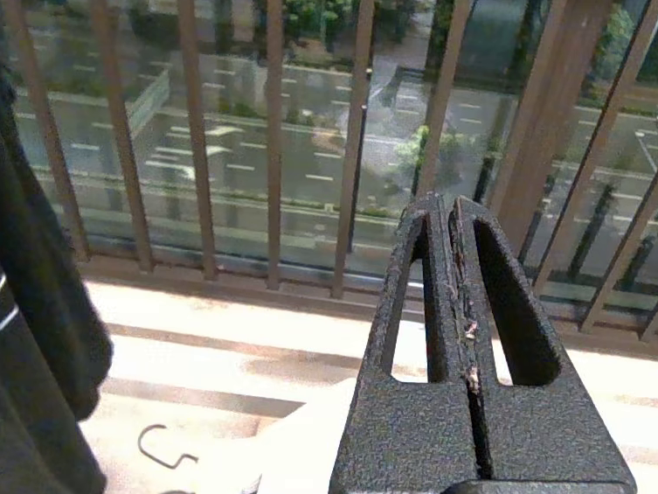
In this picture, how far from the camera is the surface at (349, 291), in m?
1.153 meters
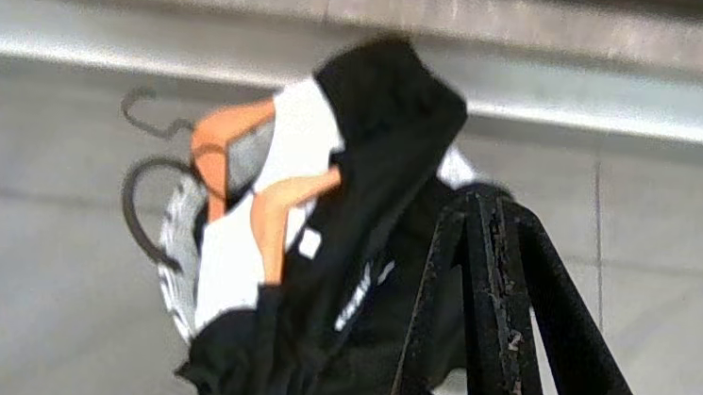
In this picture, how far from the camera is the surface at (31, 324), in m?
1.040 meters
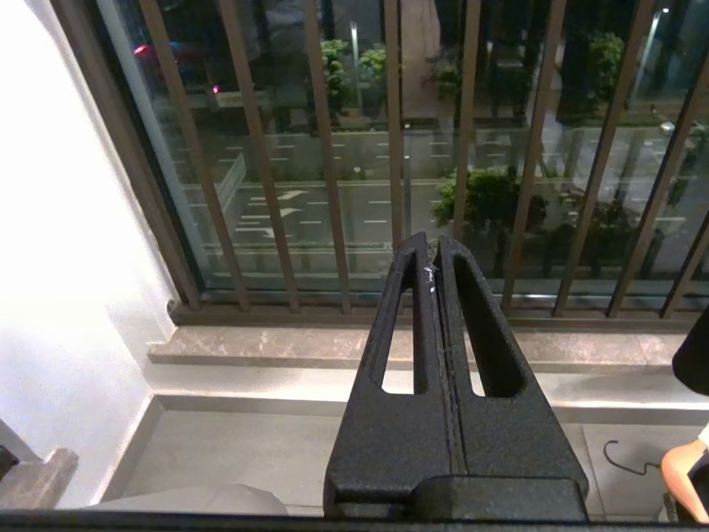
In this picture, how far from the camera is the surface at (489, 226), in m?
0.995 meters
